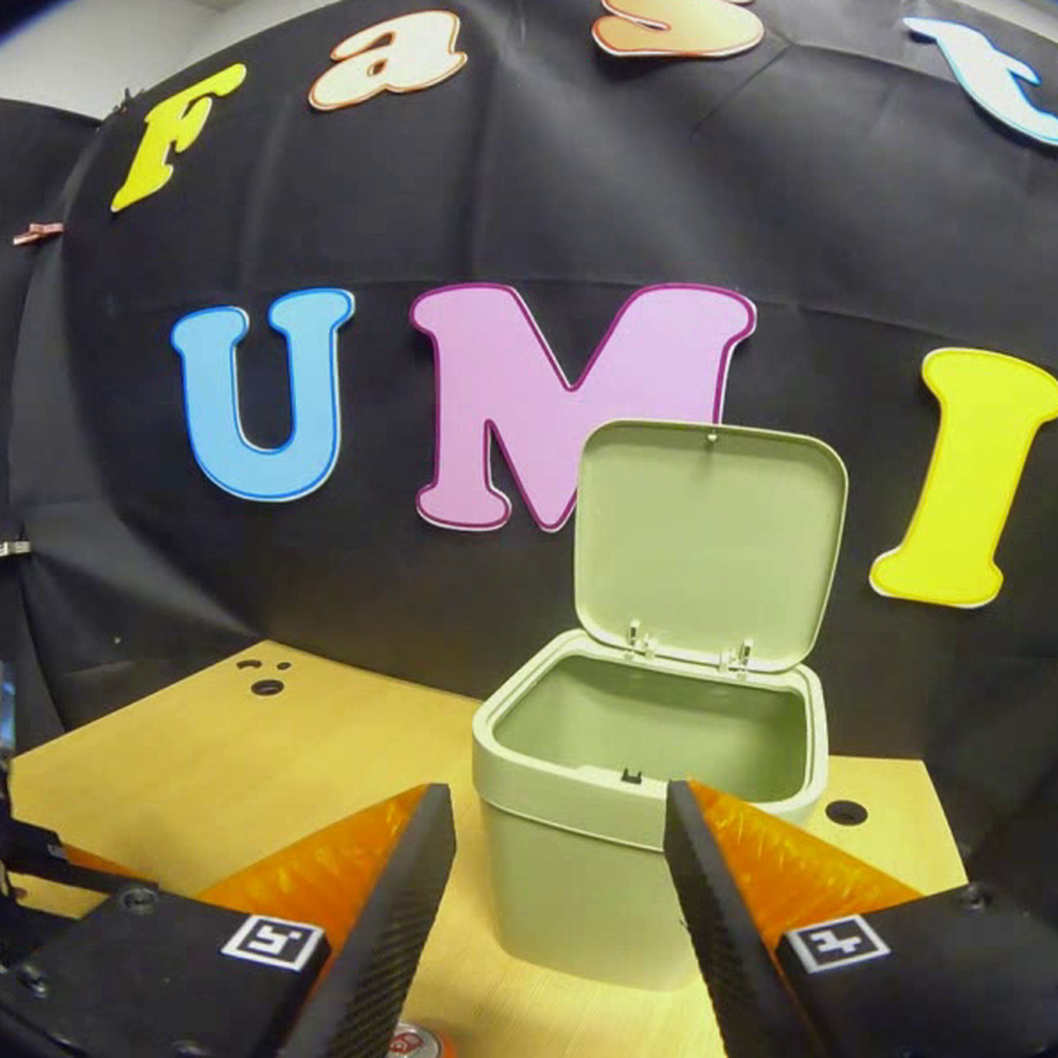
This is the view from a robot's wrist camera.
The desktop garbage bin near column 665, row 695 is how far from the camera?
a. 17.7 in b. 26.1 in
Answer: a
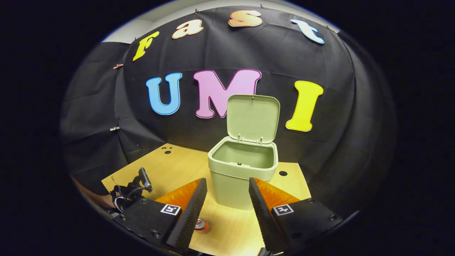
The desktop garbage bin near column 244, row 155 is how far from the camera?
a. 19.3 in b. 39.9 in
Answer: a
